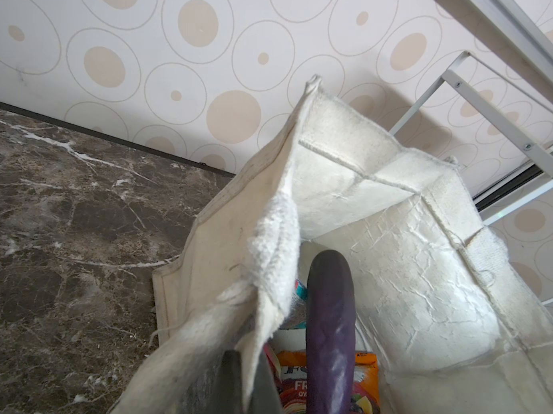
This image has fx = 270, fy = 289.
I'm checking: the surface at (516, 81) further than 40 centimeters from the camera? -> yes
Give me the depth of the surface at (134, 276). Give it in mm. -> approx. 325 millimeters
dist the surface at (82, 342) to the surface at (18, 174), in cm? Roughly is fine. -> approx. 23 centimeters
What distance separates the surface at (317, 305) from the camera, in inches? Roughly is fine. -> approx. 10 inches
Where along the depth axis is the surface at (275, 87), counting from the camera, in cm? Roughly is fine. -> approx. 49 centimeters
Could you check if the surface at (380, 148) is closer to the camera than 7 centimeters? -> no
